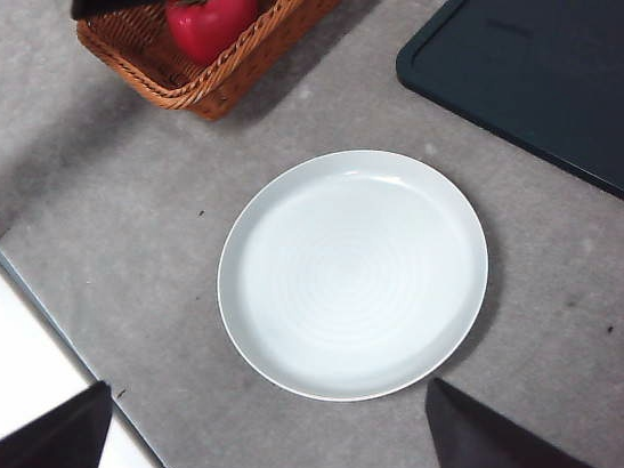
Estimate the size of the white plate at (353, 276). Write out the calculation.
True size ~ 18.5 cm
Edge pixels: (218, 275), (486, 275)
Size in pixels = 486 - 218 = 268 px
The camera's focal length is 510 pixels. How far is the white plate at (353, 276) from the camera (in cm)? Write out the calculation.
Depth = focal length * true size / size in pixels = 510 * 18.5 / 268 = 35.2 cm
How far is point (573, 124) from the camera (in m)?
0.353
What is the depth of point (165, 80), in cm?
49.7
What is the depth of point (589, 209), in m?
0.332
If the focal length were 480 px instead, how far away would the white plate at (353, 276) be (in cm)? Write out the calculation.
Depth = focal length * true size / size in pixels = 480 * 18.5 / 268 = 33.1 cm
